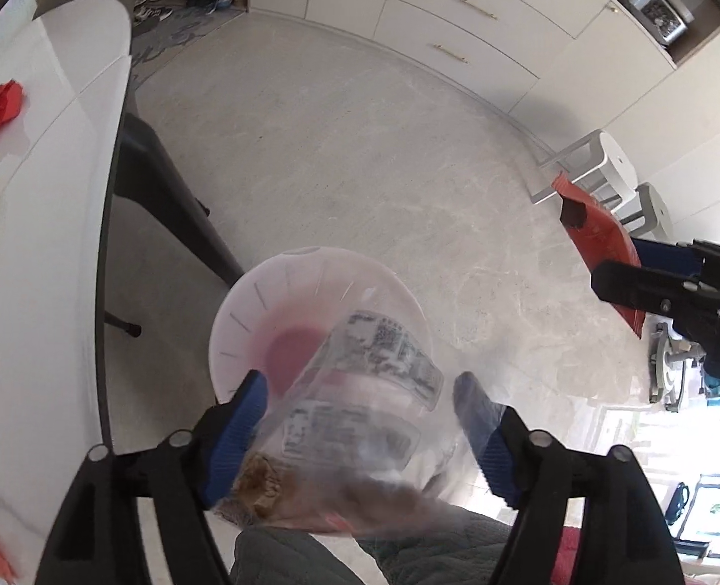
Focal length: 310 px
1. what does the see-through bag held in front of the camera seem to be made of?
thin clear plastic
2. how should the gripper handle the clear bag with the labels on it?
pinch it firmly by the loose plastic and avoid squeezing whatever is inside.
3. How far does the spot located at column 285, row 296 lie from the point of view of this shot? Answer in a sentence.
As far as I can tell, the spot located at column 285, row 296 is 43.6 centimetres from the camera.
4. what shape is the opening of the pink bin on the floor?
the opening of the bin is round.
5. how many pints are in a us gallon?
8 pints
